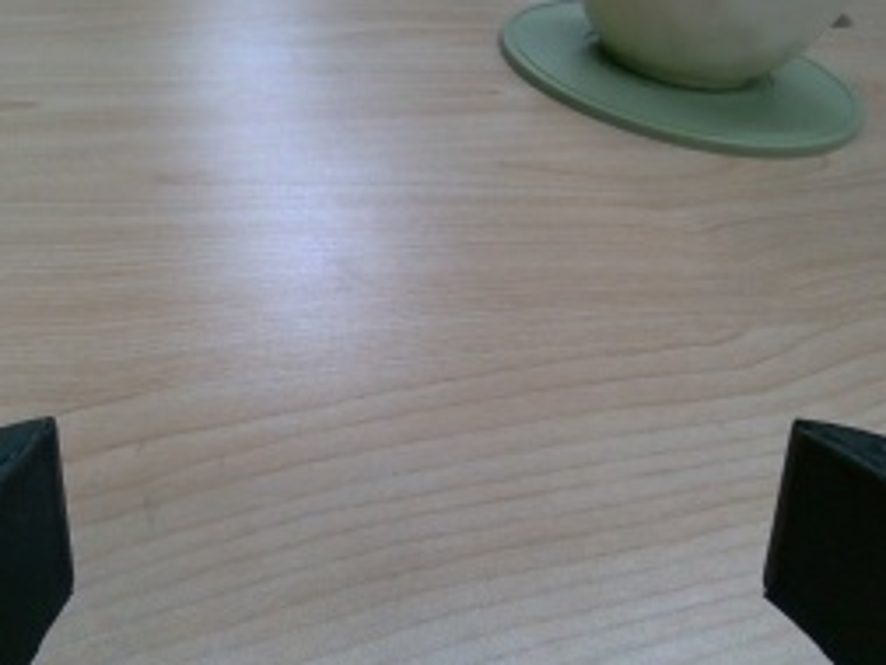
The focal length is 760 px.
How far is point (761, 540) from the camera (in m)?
0.159
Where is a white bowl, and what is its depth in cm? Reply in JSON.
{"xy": [702, 36], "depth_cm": 29.1}
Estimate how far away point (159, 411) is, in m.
0.167
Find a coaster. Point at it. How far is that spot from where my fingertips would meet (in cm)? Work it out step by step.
Where the fingertips would meet: pixel (415, 456), depth ≈ 11.4 cm
Coaster: pixel (789, 117), depth ≈ 31.0 cm
Ahead = object depth − fingertip depth = 31.0 − 11.4 = 19.6 cm
Right of the fingertips ≈ 17.1 cm
Down from the fingertips ≈ -12.6 cm
Straight-line distance = √(ahead² + right² + down²) = √(19.6² + 17.1² + (-12.6)²) = 28.9 cm
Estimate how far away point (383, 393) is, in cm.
17.7
